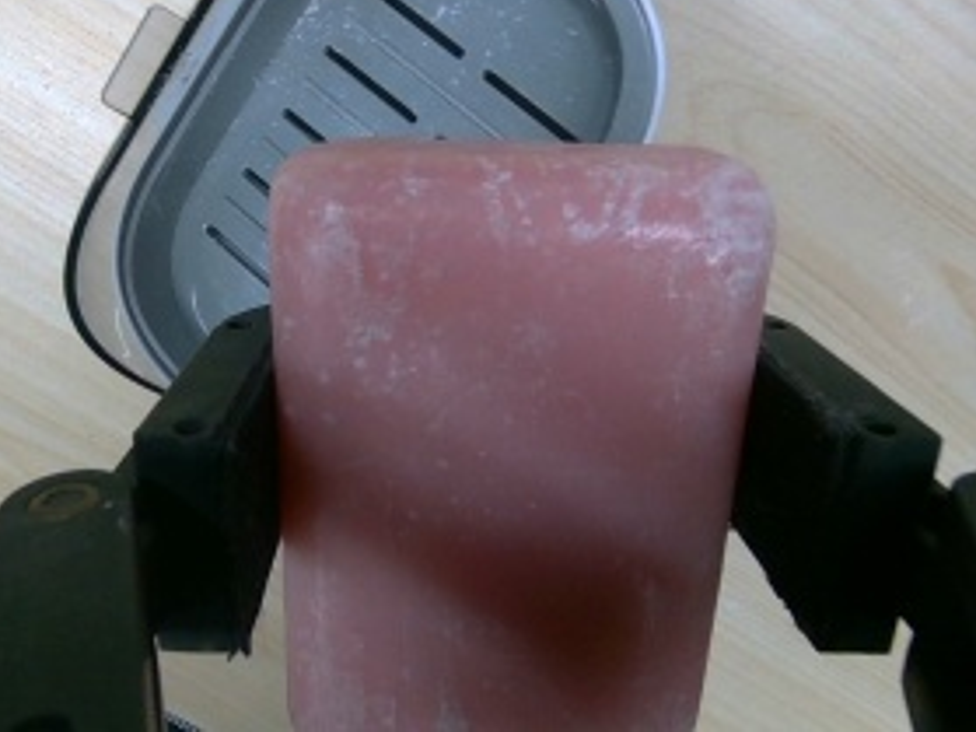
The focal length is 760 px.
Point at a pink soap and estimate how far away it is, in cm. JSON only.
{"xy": [519, 285], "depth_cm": 7.4}
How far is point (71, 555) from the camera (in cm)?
6.2
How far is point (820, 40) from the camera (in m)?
0.184
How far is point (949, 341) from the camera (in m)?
0.206
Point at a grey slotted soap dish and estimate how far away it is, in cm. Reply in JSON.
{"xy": [425, 15], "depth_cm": 15.6}
